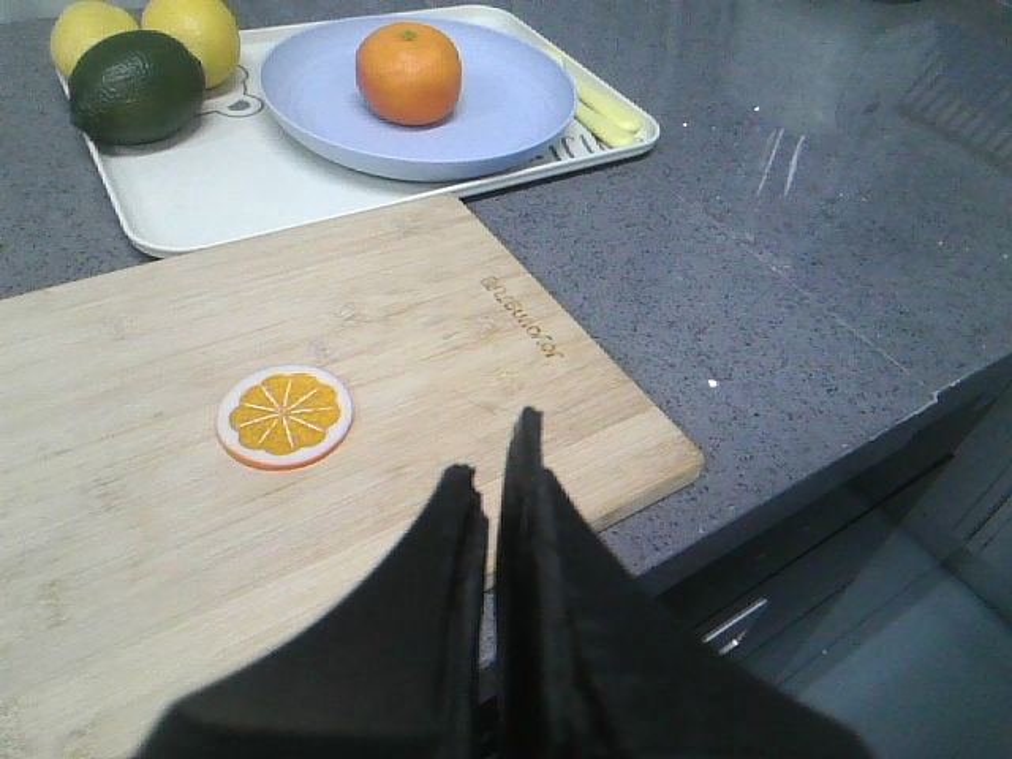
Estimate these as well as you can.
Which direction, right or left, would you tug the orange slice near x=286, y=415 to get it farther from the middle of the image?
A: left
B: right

A

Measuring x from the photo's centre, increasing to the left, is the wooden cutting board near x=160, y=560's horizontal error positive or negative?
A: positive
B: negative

A

